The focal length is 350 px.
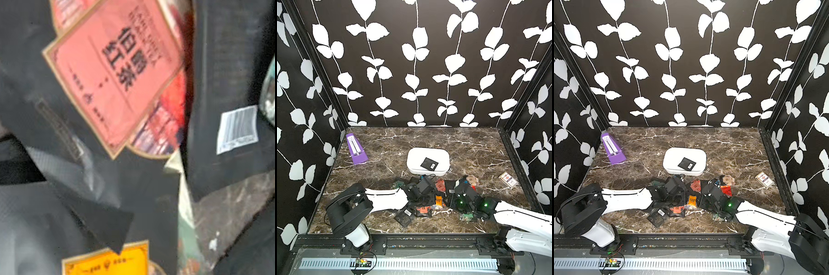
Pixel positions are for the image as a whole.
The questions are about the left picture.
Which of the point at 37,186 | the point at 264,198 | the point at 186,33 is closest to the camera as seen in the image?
the point at 37,186

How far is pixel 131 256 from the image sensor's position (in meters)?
0.117

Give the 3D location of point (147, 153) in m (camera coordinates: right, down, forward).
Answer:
(0.002, 0.006, 0.129)

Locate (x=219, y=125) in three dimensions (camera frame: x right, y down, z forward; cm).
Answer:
(3.2, -0.4, 15.9)

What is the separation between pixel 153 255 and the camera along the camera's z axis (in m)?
0.127

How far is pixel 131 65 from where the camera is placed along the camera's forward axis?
0.124 meters

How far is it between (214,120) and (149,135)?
0.123 ft

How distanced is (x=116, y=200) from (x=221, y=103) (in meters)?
0.066

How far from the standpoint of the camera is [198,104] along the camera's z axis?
0.483 ft

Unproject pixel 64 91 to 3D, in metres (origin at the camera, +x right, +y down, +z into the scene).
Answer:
(-0.022, -0.013, 0.106)

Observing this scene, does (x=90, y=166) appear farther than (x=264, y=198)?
No

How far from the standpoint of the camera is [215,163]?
16.0cm

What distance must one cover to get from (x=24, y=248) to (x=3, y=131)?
0.104 ft

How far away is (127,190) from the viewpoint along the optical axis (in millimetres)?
121

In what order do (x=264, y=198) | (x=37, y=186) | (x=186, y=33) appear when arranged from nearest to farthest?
1. (x=37, y=186)
2. (x=186, y=33)
3. (x=264, y=198)

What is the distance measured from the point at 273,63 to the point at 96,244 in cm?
11.6

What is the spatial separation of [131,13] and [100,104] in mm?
30

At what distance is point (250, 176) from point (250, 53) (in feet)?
0.169

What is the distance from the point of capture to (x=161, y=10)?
0.134m

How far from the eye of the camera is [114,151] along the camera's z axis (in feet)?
0.389

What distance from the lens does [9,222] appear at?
88 millimetres

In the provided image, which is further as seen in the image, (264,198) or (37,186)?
(264,198)
